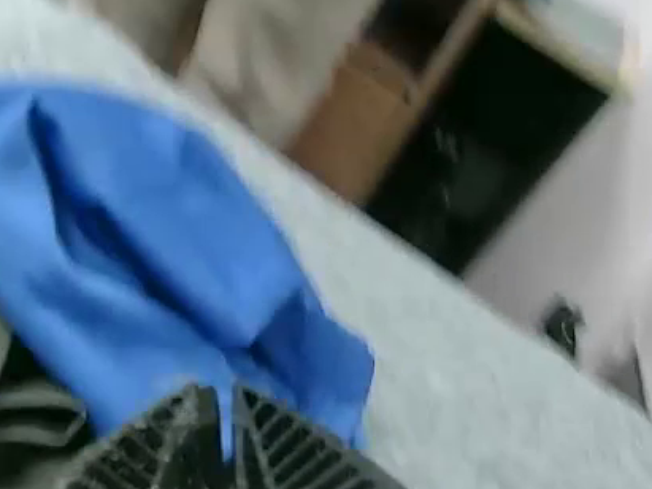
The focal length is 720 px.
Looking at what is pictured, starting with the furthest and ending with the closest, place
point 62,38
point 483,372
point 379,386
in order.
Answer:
point 62,38 → point 483,372 → point 379,386

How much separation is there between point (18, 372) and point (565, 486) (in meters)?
0.28

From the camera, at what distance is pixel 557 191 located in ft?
4.75

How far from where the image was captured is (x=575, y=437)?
408 mm

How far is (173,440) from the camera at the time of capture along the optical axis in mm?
109

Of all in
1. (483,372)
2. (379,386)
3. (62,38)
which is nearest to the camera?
(379,386)

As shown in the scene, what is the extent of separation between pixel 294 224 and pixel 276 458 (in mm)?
330

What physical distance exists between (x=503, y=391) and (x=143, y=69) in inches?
12.24

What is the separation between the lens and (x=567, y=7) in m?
1.42

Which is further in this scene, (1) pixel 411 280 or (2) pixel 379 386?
(1) pixel 411 280

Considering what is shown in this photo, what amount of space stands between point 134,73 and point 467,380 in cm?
28.8

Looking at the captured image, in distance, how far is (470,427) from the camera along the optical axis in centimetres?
37.4

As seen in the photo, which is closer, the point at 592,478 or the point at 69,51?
the point at 592,478

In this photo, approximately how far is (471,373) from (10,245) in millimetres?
267

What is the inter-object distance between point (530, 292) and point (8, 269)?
4.292ft

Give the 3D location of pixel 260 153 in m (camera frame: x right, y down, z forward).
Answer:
(-0.043, -0.060, 0.477)

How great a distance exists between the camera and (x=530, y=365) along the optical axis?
0.44m

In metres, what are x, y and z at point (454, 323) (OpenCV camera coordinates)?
(0.076, 0.047, 0.436)

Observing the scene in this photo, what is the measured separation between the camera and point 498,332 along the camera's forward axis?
0.45 m

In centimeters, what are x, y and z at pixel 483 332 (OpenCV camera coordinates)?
(9.4, 5.3, 44.3)

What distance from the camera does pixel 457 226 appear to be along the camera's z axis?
1.53 metres

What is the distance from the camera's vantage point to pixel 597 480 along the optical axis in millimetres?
390
